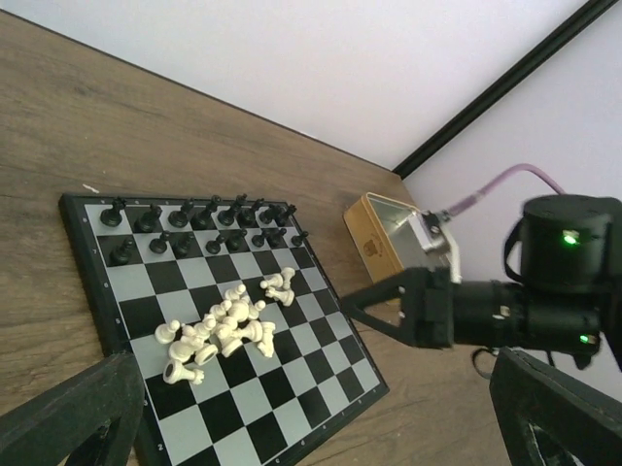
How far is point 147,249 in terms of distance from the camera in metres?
0.344

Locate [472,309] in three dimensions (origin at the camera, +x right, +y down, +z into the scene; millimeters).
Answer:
(130, 60, 312)

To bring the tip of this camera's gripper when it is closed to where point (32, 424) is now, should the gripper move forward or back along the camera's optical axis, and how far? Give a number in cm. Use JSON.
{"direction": "back", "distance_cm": 3.4}

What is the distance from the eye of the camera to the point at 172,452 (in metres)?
0.263

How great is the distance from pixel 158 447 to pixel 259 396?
3.68 inches

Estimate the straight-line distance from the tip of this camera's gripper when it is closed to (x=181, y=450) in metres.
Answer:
0.230

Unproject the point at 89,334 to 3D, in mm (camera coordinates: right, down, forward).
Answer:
(-172, 75, 288)

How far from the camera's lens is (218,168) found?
0.509 meters

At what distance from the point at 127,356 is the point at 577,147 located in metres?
0.908

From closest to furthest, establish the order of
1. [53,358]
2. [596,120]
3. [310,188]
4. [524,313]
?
[53,358], [524,313], [310,188], [596,120]

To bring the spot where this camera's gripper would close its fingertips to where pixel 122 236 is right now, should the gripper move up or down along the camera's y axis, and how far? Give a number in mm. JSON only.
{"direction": "up", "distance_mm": 35}

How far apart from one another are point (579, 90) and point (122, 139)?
0.853 m

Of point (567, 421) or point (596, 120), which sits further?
point (596, 120)

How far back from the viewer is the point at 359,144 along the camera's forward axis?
0.886 meters

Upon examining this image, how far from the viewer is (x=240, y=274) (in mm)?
402

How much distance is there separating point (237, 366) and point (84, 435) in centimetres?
27.4

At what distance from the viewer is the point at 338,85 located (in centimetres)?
71.9

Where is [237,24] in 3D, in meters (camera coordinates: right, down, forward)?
(-0.113, -0.311, 0.554)

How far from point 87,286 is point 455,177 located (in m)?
0.846

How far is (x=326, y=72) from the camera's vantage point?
0.683m

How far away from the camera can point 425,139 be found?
96.5 centimetres

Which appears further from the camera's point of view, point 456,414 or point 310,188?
point 310,188

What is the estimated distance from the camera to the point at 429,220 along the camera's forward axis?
352 millimetres

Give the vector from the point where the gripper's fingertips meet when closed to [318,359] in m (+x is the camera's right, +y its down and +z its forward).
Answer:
(0.003, 0.096, 0.309)

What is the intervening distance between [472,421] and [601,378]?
315mm

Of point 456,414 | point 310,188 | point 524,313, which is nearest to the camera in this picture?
point 524,313

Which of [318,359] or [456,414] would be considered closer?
[318,359]
